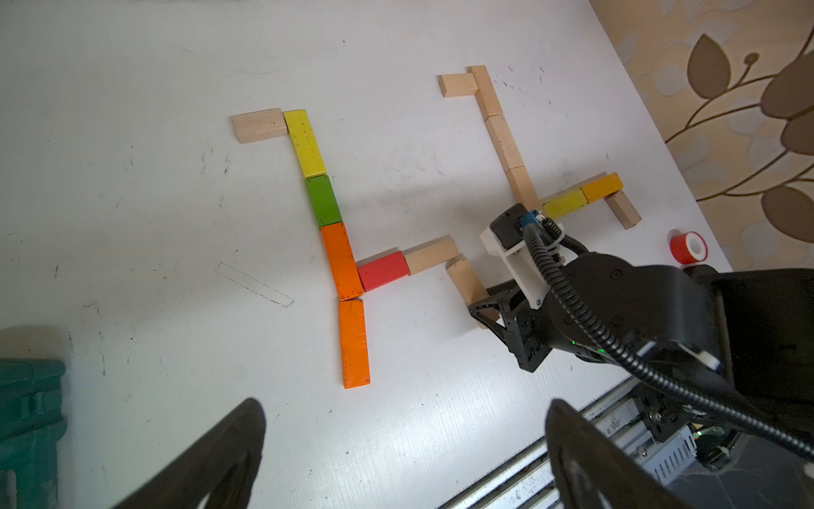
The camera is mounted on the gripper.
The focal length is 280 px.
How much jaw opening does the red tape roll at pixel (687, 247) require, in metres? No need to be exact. roughly 0.06m
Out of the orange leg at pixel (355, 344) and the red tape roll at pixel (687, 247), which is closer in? the orange leg
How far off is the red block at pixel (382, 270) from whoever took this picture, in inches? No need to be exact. roughly 14in
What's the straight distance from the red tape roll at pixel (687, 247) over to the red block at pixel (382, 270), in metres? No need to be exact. roughly 0.52m
